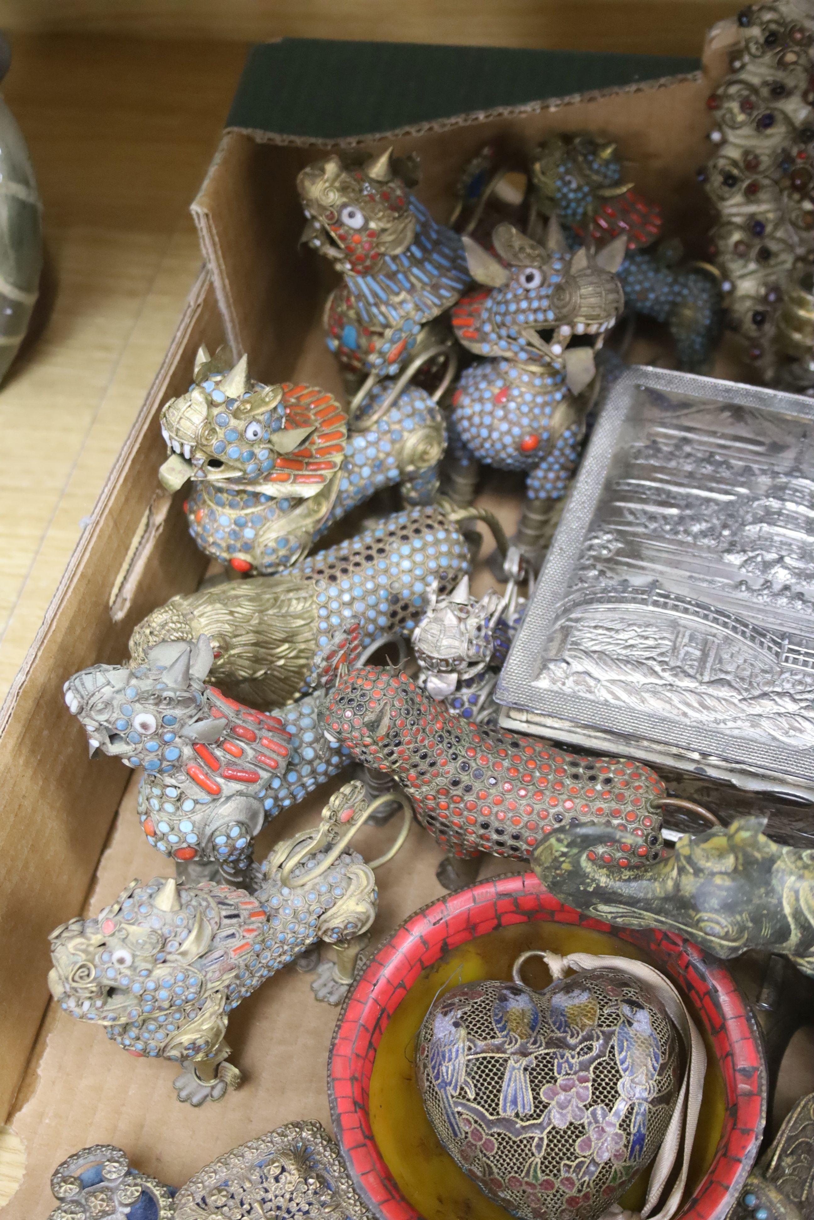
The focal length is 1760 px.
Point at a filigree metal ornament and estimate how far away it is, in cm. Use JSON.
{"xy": [219, 947], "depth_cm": 46.0}
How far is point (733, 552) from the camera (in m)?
0.504
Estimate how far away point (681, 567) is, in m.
0.501
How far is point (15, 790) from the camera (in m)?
0.473
